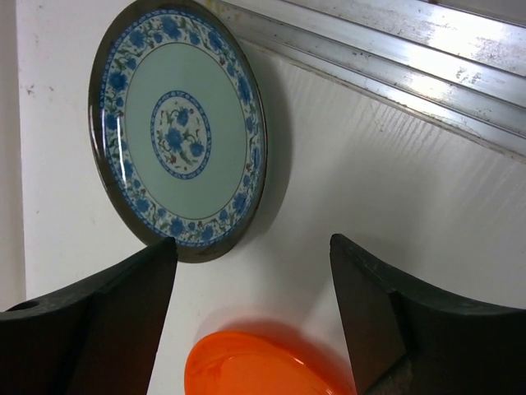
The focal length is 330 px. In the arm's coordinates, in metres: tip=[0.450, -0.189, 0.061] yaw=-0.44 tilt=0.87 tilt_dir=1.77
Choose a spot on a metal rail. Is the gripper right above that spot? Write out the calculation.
Metal rail: at (394, 58)
Spot straight below the gripper: (290, 224)
Offset right in the picture ≈ 0.048 m
Offset up in the picture ≈ 0.079 m
Picture right, in the arm's axes = (cos(yaw), sin(yaw)) = (cos(-0.44), sin(-0.44)) = (0.905, -0.426)
Picture up, in the arm's axes = (-sin(yaw), cos(yaw)) = (0.426, 0.905)
Move = offset right * picture right + offset up * picture up = 0.048 * (0.905, -0.426) + 0.079 * (0.426, 0.905) = (0.077, 0.051) m
Target = tip + move = (0.450, -0.189) + (0.077, 0.051) = (0.527, -0.138) m
Distance to move = sqrt(0.077^2 + 0.051^2) = 0.092 m
Lined up (within 0.02 m)? 0.092 >= 0.02, so no
